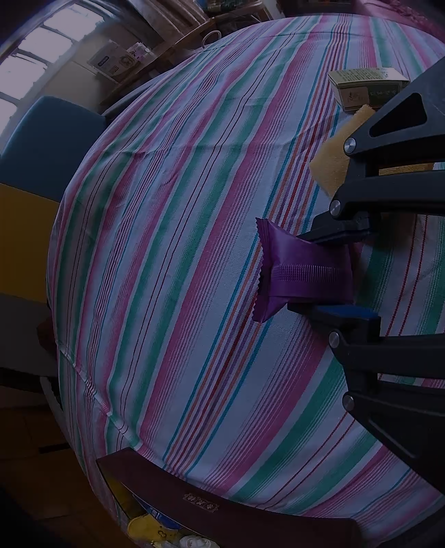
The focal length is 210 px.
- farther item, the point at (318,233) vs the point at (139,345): The point at (139,345).
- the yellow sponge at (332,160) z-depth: 0.111 m.
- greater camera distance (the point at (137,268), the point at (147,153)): The point at (147,153).
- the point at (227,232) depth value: 0.155 m.
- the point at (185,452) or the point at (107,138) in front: The point at (185,452).
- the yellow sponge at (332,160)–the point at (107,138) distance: 0.336 m.
